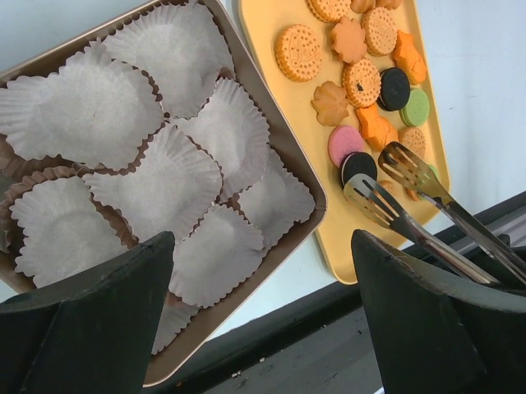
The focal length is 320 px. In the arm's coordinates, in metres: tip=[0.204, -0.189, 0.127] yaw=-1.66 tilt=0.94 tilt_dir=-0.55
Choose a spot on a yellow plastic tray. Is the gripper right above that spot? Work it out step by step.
Yellow plastic tray: at (264, 18)
Where the gripper would land: (194, 216)
Gap right in the picture ≈ 0.069 m
Gap up in the picture ≈ 0.162 m
Picture right, in the arm's axes = (cos(yaw), sin(yaw)) = (cos(-1.66), sin(-1.66)) = (-0.089, -0.996)
Picture up, in the arm's axes = (-sin(yaw), cos(yaw)) = (0.996, -0.089)
Move = gap right · picture right + gap up · picture up = 0.069 · (-0.089, -0.996) + 0.162 · (0.996, -0.089) = (0.155, -0.083) m
New position = tip + move = (0.204, -0.189) + (0.155, -0.083) = (0.359, -0.272) m
Length of the move = √(0.155² + (-0.083)²) = 0.176 m
Lined up (within 0.02 m)? 0.176 ≥ 0.02, so no
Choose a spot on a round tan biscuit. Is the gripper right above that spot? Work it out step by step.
Round tan biscuit: at (298, 45)
Where the gripper would land: (194, 216)
Gap right in the picture ≈ 0.098 m
Gap up in the picture ≈ 0.141 m
Picture right, in the arm's axes = (cos(yaw), sin(yaw)) = (cos(-1.66), sin(-1.66)) = (-0.089, -0.996)
Picture up, in the arm's axes = (-sin(yaw), cos(yaw)) = (0.996, -0.089)
Move = gap right · picture right + gap up · picture up = 0.098 · (-0.089, -0.996) + 0.141 · (0.996, -0.089) = (0.132, -0.110) m
New position = tip + move = (0.204, -0.189) + (0.132, -0.110) = (0.336, -0.299) m
Length of the move = √(0.132² + (-0.110)²) = 0.172 m
Lined up (within 0.02 m)? 0.172 ≥ 0.02, so no
